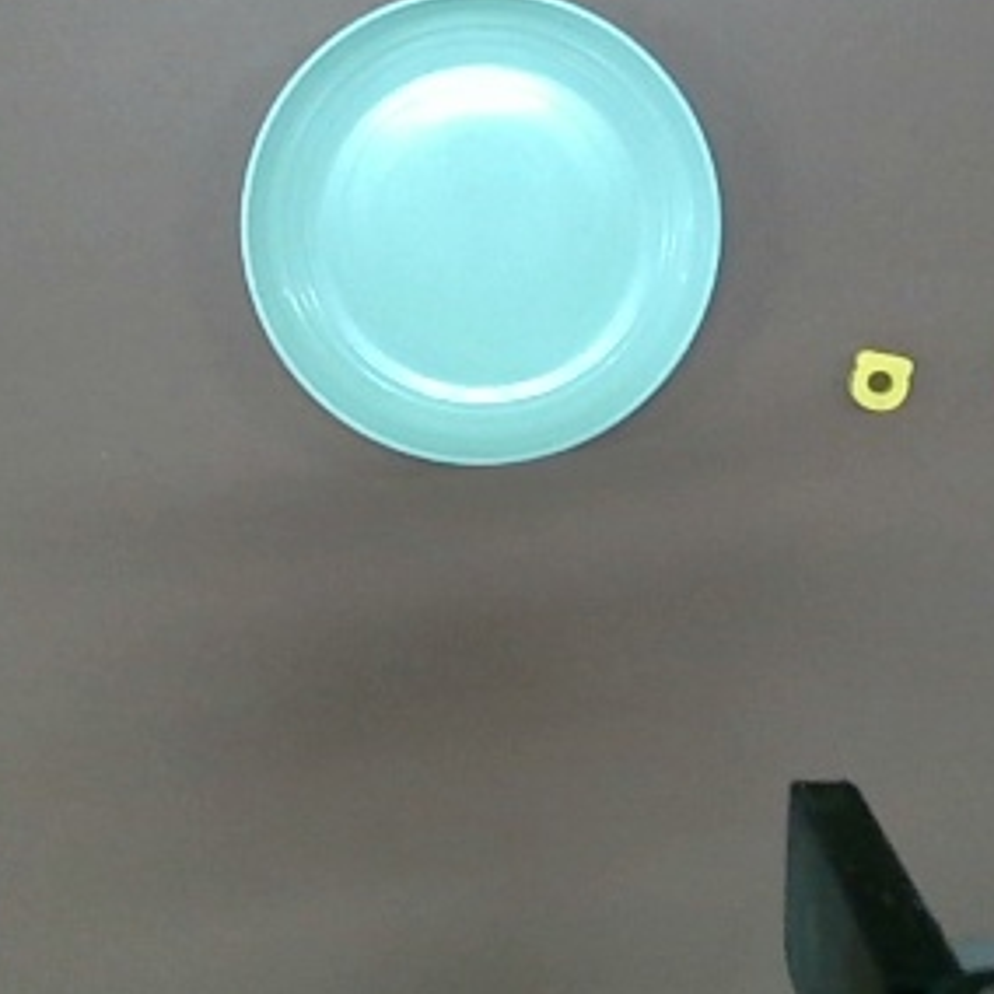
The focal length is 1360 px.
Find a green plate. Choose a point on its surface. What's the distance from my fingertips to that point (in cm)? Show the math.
Where the fingertips would meet: at (391, 811), depth ~ 16.4 cm
Green plate: at (481, 222), depth ~ 57.6 cm
Forward = object depth - fingertip depth = 57.6 - 16.4 = 41.2 cm
Right of the fingertips ~ 1.2 cm
Down from the fingertips ~ -9.5 cm
Total distance = sqrt(forward**2 + right**2 + down**2) = sqrt(41.2**2 + 1.2**2 + (-9.5)**2) = 42.3 cm
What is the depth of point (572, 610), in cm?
60.1
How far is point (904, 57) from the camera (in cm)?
57.6
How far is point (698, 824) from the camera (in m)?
0.611
